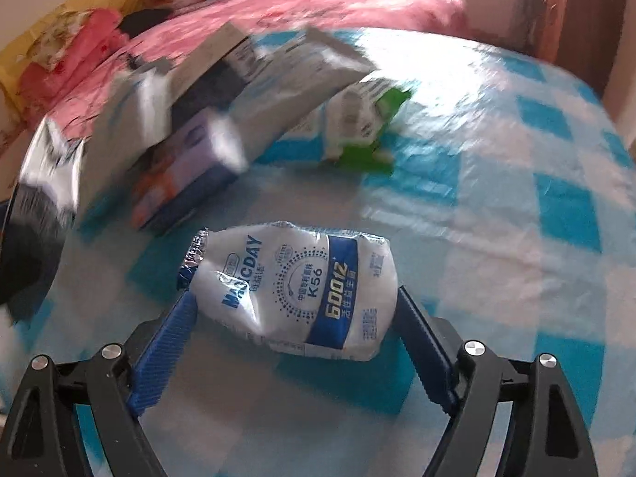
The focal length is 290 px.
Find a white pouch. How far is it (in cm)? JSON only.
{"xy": [294, 285], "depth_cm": 10.2}
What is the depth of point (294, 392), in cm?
10.4
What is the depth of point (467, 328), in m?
0.104
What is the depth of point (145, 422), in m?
0.100
